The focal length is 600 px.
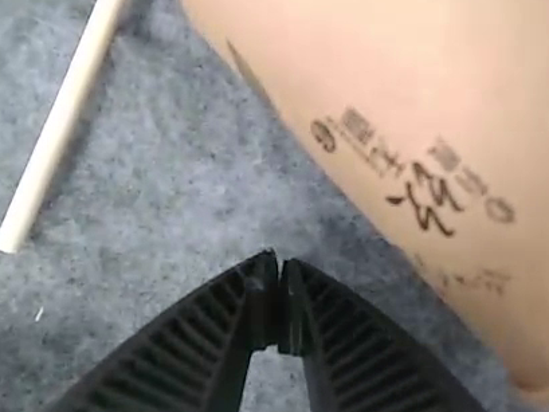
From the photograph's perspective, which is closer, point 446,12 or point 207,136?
point 446,12

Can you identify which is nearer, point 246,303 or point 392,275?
point 246,303

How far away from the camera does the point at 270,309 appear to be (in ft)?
0.387

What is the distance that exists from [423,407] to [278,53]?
0.056 metres

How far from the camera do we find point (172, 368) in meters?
0.095

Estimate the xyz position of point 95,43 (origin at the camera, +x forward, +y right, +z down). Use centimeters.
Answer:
(13.9, -4.0, -3.7)

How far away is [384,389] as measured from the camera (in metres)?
0.090

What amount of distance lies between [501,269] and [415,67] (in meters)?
0.029

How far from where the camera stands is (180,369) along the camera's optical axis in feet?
0.310

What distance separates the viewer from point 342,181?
0.323ft

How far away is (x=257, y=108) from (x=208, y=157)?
16 millimetres

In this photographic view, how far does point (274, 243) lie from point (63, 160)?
5.2 cm

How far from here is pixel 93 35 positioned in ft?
0.455

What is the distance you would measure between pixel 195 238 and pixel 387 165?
0.065 metres

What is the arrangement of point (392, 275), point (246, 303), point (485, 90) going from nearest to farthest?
point (485, 90) → point (246, 303) → point (392, 275)

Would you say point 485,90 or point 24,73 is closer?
point 485,90

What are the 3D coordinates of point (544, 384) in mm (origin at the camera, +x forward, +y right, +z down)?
(82, 37, 25)

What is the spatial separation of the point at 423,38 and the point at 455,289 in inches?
1.45

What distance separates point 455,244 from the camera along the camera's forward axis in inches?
3.25

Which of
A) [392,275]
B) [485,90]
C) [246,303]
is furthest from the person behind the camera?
[392,275]

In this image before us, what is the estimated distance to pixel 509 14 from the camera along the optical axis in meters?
0.071

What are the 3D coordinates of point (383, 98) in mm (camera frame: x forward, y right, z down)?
(81, 15, -15)

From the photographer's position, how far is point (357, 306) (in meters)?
0.110
